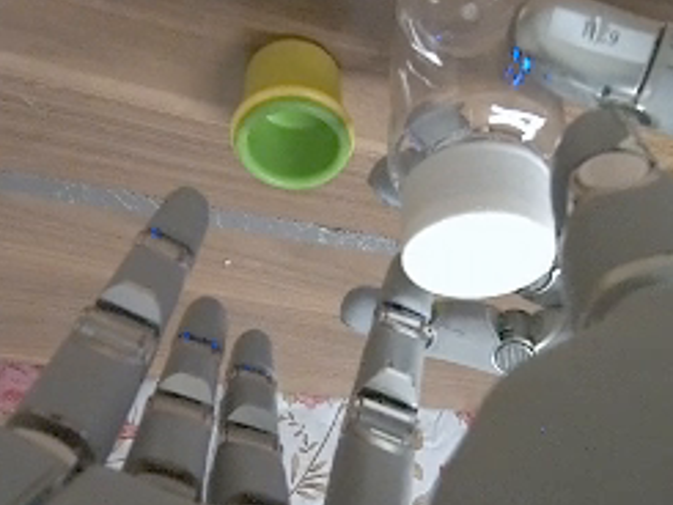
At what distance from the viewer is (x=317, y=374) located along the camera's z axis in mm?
573

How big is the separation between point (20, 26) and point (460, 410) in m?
0.54

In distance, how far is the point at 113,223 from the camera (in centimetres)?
37.8

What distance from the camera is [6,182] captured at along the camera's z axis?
0.35 meters

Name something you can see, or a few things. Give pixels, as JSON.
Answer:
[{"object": "medicine bottle", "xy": [462, 20]}, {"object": "white cap", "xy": [476, 218]}]

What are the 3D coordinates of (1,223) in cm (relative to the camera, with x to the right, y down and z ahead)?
(-20.5, -1.4, 37.5)

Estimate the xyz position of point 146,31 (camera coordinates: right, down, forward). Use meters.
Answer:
(-0.081, -0.084, 0.276)

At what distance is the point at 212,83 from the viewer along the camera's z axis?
0.30 m

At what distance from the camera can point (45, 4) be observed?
0.26m

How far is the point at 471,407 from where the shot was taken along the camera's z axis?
663 mm

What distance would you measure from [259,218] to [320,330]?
0.15 metres

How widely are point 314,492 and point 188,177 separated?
0.35 meters

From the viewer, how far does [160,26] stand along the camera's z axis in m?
0.27

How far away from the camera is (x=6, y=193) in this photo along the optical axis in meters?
0.35
